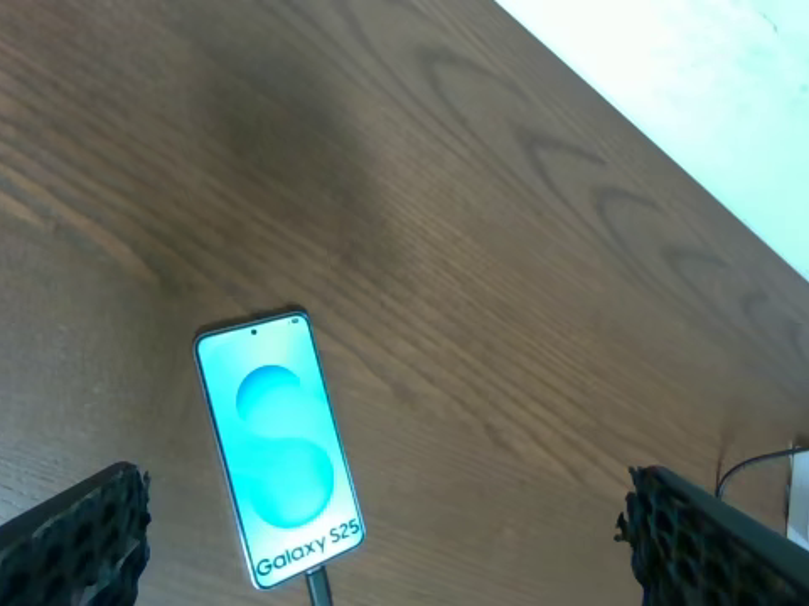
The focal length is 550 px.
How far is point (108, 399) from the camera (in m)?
0.283
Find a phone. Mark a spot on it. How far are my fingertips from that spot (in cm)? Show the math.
Where the fingertips would meet: at (380, 497), depth ≈ 9.5 cm
Phone: at (258, 362), depth ≈ 31.5 cm
Forward = object depth - fingertip depth = 31.5 - 9.5 = 22.0 cm
Right of the fingertips ≈ -7.2 cm
Down from the fingertips ≈ 0.0 cm
Straight-line distance = sqrt(forward^2 + right^2 + down^2) = sqrt(22.0^2 + (-7.2)^2 + 0.0^2) = 23.1 cm
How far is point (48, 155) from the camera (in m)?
0.286
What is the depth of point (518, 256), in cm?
43.8
